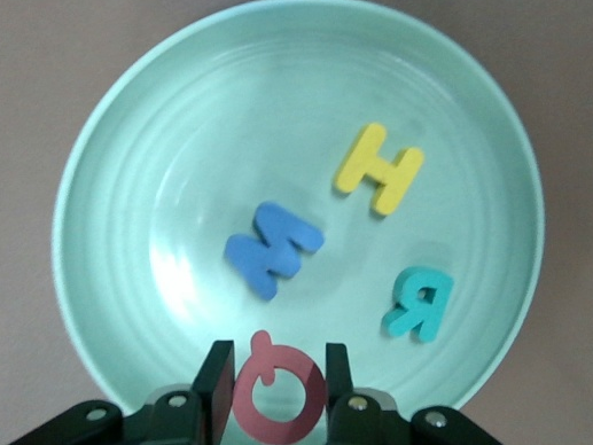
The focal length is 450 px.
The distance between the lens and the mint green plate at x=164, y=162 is 18.2 centimeters.
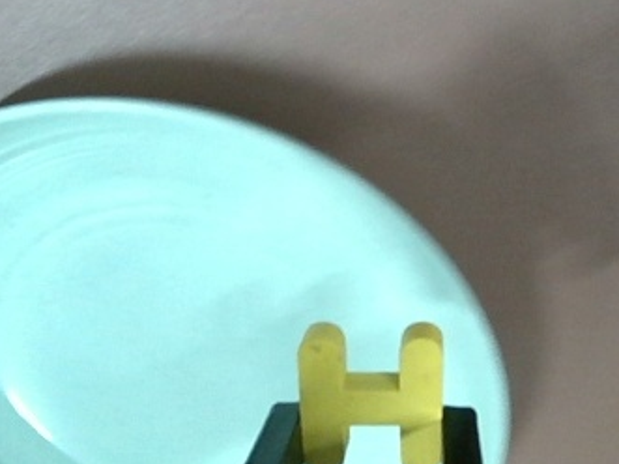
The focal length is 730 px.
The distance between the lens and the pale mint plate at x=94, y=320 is 23.0 centimeters.
